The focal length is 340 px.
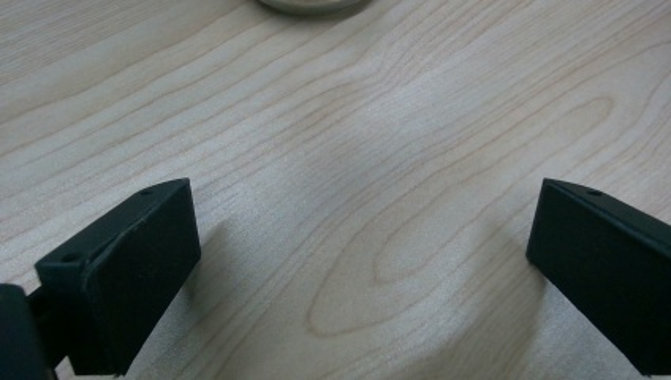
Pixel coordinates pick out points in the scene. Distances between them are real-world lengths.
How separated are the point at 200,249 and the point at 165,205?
0.03m

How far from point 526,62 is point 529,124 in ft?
0.09

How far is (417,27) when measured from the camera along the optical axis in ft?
0.43

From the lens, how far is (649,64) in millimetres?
125

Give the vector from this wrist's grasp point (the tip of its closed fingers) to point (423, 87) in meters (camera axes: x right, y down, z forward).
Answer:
(0.021, -0.038, 0.007)

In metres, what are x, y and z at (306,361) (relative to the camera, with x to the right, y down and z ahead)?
(-0.007, 0.041, 0.083)

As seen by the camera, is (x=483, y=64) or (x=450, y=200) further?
(x=483, y=64)

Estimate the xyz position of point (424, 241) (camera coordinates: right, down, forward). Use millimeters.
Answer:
(25, 14, 96)

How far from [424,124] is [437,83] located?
1.9cm

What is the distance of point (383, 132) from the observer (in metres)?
0.11

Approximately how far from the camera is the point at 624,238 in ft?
0.20

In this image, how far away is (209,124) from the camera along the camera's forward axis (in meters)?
0.11

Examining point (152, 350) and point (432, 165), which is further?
point (432, 165)

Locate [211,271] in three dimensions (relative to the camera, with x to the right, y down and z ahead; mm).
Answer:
(-33, 22, 92)

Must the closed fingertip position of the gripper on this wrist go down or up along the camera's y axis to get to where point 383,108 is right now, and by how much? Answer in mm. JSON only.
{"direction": "up", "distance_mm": 29}

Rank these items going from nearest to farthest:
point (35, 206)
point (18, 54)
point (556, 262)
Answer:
point (556, 262) < point (35, 206) < point (18, 54)

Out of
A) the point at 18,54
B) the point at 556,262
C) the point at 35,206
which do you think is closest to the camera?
the point at 556,262

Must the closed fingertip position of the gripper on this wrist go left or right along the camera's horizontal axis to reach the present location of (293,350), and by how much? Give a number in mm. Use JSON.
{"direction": "left", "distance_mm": 20}

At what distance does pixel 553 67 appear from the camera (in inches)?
4.88

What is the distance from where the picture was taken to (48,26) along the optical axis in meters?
0.13

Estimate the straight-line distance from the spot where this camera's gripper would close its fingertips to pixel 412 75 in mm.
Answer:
47

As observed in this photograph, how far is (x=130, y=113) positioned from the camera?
0.11 metres

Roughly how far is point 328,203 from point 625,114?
10.5 cm

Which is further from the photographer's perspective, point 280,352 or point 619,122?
point 619,122

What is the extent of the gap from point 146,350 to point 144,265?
3.4 centimetres

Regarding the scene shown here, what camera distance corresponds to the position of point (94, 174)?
104mm

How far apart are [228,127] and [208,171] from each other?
0.02 m
